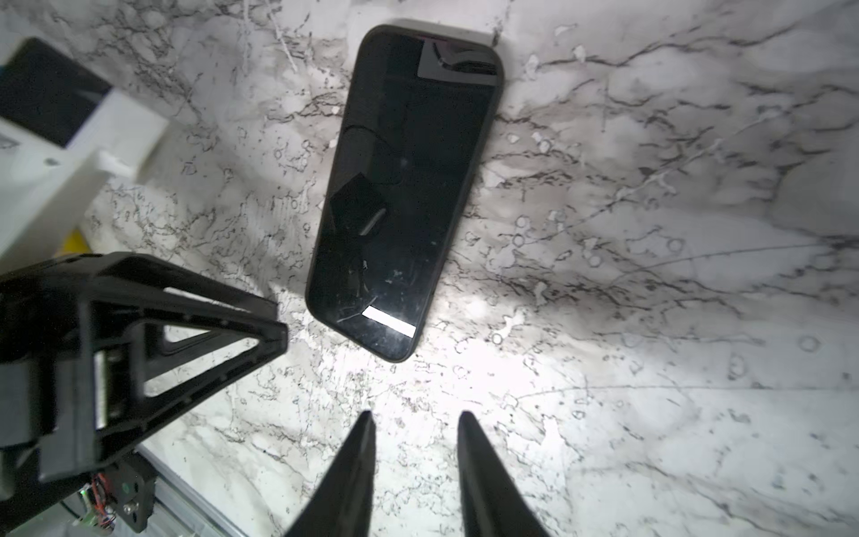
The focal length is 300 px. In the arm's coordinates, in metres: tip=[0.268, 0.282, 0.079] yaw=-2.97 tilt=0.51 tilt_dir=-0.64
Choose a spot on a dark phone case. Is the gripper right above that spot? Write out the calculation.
Dark phone case: pixel (380, 28)
Spot straight below the gripper: (461, 347)
Gap right in the image ≈ -0.041 m
Gap up in the image ≈ 0.151 m
Image right, in the arm's axes = (cos(yaw), sin(yaw)) = (cos(-2.97), sin(-2.97)) = (-0.985, -0.171)
Image up, in the arm's axes = (-sin(yaw), cos(yaw)) = (0.171, -0.985)
Move = gap right × image right + gap up × image up = -0.041 × (-0.985, -0.171) + 0.151 × (0.171, -0.985) = (0.066, -0.142) m
Target = tip + move = (0.268, 0.282) + (0.066, -0.142) = (0.334, 0.140) m
Length of the move = √(0.066² + (-0.142)²) = 0.157 m
Lined up (within 0.02 m)? 0.157 ≥ 0.02, so no
